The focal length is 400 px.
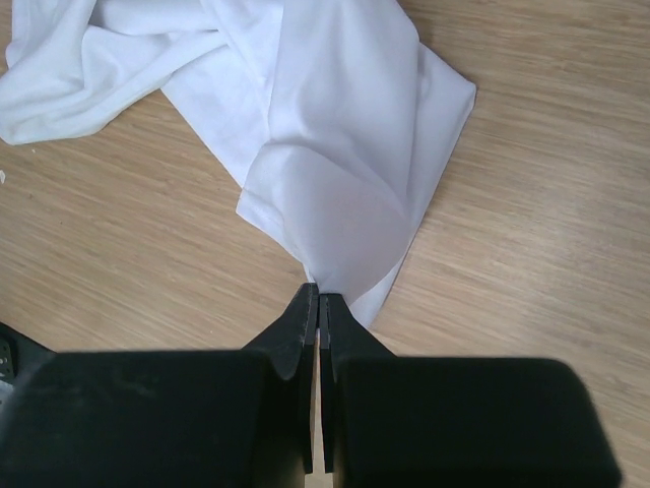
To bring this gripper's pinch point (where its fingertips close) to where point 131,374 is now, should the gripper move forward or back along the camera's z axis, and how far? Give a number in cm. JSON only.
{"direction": "back", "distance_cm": 11.6}

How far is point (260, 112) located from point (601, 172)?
222mm

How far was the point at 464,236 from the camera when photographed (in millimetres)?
269

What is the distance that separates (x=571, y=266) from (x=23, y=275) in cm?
57.6

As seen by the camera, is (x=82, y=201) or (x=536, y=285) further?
(x=82, y=201)

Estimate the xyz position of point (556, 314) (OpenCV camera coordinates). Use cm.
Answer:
(15.2, 4.7, 26.2)

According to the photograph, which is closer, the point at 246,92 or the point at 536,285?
the point at 536,285

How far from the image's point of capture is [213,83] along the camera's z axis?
0.29 m

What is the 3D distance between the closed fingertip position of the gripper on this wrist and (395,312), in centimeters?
17.1

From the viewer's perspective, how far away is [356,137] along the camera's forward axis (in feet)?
0.76

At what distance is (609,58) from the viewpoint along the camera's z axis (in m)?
0.21

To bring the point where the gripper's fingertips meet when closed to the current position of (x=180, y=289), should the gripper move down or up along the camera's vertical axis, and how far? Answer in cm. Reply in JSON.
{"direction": "down", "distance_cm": 2.7}

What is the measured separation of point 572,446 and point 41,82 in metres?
0.43

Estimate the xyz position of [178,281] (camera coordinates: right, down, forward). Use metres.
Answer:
(-0.144, 0.036, 0.386)

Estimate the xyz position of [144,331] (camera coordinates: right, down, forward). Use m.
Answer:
(-0.198, 0.096, 0.430)

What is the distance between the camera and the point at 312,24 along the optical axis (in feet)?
0.77

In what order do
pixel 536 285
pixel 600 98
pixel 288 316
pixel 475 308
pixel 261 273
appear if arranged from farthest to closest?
pixel 261 273 → pixel 475 308 → pixel 536 285 → pixel 600 98 → pixel 288 316

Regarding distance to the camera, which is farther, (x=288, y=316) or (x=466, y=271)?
(x=466, y=271)

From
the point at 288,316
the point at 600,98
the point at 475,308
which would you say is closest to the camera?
the point at 288,316

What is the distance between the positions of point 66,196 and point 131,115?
0.14 meters

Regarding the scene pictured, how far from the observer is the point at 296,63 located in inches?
9.44

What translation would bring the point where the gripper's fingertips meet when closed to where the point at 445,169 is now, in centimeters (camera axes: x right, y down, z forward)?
(8.0, -6.7, 11.0)

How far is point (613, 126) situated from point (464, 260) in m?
0.12

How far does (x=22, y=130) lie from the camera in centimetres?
37.9

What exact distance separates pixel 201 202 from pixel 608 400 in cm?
34.0

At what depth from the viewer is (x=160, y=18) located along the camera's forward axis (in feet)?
0.90

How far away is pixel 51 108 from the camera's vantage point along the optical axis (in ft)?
1.14
